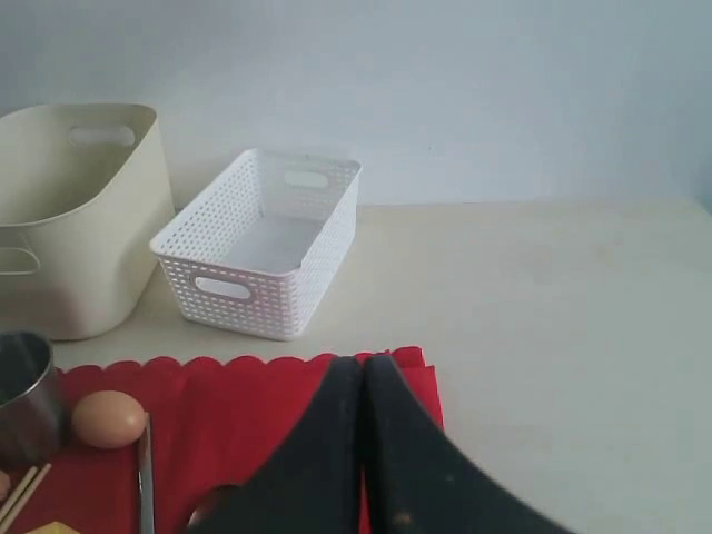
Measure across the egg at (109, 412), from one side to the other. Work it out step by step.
Physical size ≈ 4.2 cm
Opposite edges: (109, 391), (109, 448)
Apparent size = 448 - 391 = 57 px
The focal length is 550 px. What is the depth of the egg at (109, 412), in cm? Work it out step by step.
Depth = focal length · physical size / apparent size = 550 · 4.2 / 57 = 40.5 cm
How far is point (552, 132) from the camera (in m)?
0.642
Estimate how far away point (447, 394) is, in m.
0.466
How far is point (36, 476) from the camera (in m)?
0.411
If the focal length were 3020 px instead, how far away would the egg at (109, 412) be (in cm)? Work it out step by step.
Depth = focal length · physical size / apparent size = 3020 · 4.2 / 57 = 222.5 cm
